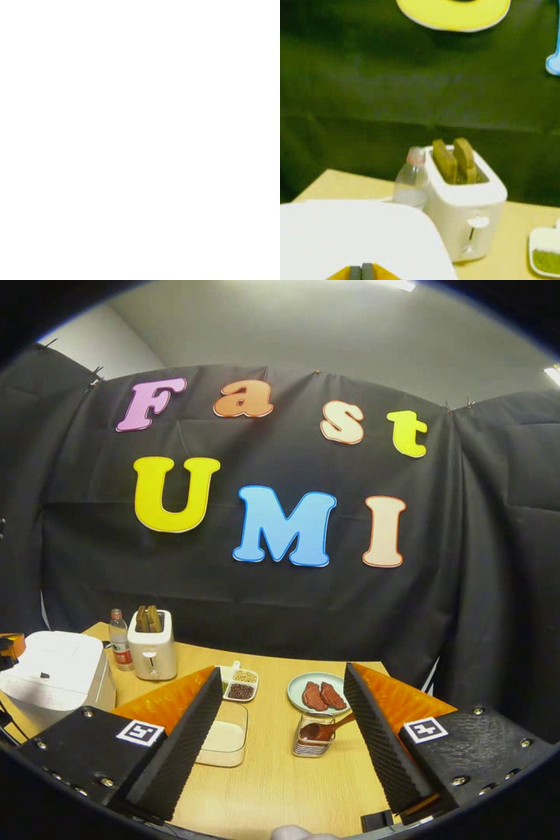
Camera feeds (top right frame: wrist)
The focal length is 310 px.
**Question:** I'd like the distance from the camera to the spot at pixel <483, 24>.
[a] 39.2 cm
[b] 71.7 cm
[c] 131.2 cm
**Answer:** [b] 71.7 cm

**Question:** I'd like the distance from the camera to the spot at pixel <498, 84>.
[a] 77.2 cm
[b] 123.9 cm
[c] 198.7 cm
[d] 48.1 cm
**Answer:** [a] 77.2 cm

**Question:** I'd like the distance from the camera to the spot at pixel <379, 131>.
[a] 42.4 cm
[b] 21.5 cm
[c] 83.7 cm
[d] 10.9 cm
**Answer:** [c] 83.7 cm

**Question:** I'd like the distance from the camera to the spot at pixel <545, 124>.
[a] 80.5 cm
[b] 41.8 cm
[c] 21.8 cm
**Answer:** [a] 80.5 cm

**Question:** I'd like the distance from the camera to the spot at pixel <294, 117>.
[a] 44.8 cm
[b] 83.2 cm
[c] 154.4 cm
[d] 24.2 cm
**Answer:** [b] 83.2 cm

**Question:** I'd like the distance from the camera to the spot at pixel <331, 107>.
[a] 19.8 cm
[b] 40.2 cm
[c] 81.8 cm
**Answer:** [c] 81.8 cm

